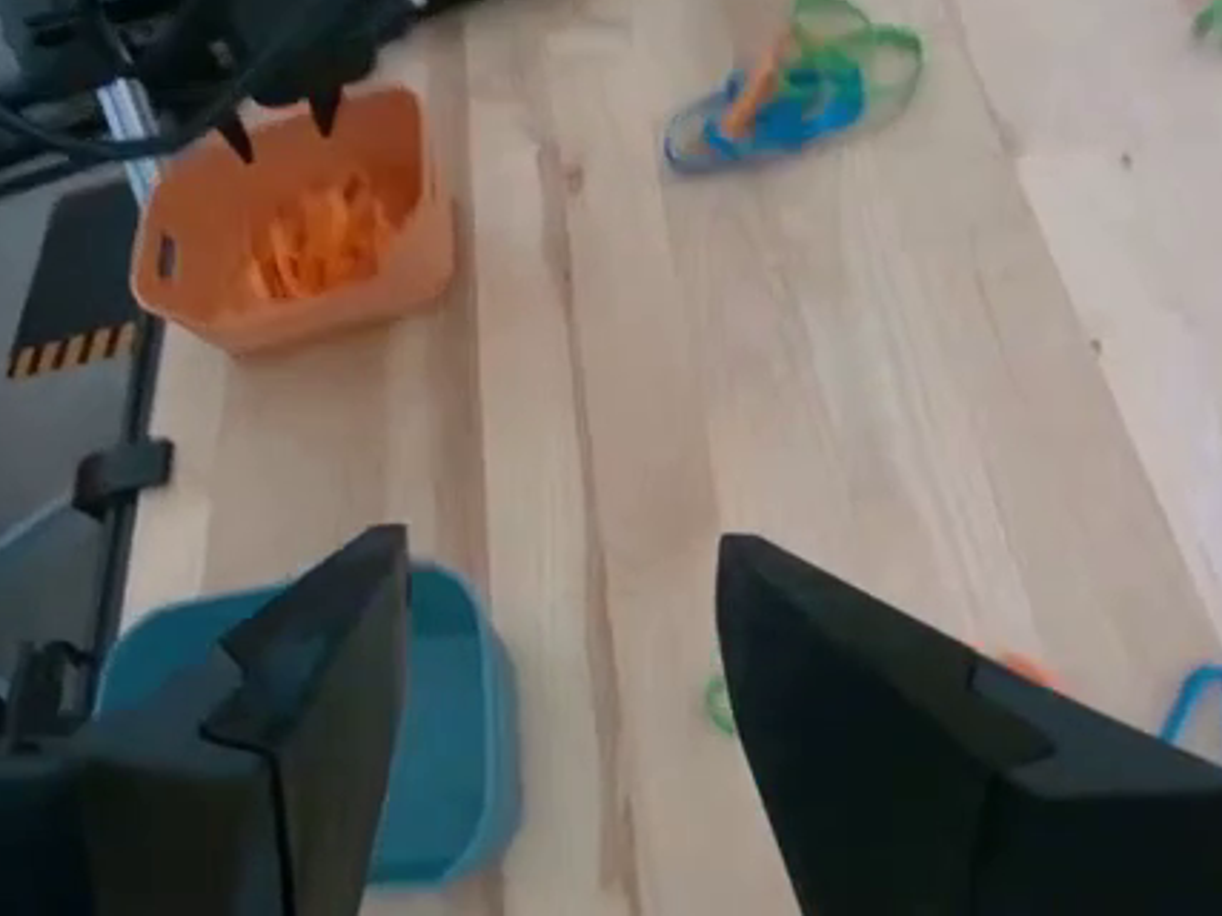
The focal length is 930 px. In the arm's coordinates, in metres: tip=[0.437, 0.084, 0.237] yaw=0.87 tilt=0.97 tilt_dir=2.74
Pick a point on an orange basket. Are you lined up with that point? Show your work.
Orange basket: pixel (216, 201)
Going straight down, the gripper lands at: (810, 817)
Error right in the picture ≈ -0.242 m
Error up in the picture ≈ 0.306 m
Picture right, in the arm's axes = (cos(yaw), sin(yaw)) = (cos(0.87), sin(0.87)) = (0.645, 0.764)
Picture up, in the arm's axes = (-sin(yaw), cos(yaw)) = (-0.764, 0.645)
Move = error right × picture right + error up × picture up = -0.242 × (0.645, 0.764) + 0.306 × (-0.764, 0.645) = (-0.390, 0.012) m
New position = tip + move = (0.437, 0.084) + (-0.390, 0.012) = (0.047, 0.096) m
Length of the move = √((-0.390)² + 0.012²) = 0.390 m
Lined up (within 0.02 m)? 0.390 ≥ 0.02, so no
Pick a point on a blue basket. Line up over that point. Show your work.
Blue basket: pixel (453, 800)
Going straight down, the gripper lands at: (810, 817)
Error right in the picture ≈ -0.122 m
Error up in the picture ≈ 0.012 m
Picture right, in the arm's axes = (cos(yaw), sin(yaw)) = (cos(0.87), sin(0.87)) = (0.645, 0.764)
Picture up, in the arm's axes = (-sin(yaw), cos(yaw)) = (-0.764, 0.645)
Move = error right × picture right + error up × picture up = -0.122 × (0.645, 0.764) + 0.012 × (-0.764, 0.645) = (-0.088, -0.085) m
New position = tip + move = (0.437, 0.084) + (-0.088, -0.085) = (0.349, -0.001) m
Length of the move = √((-0.088)² + (-0.085)²) = 0.122 m
Lined up to begin with (within 0.02 m)? 0.122 ≥ 0.02, so no
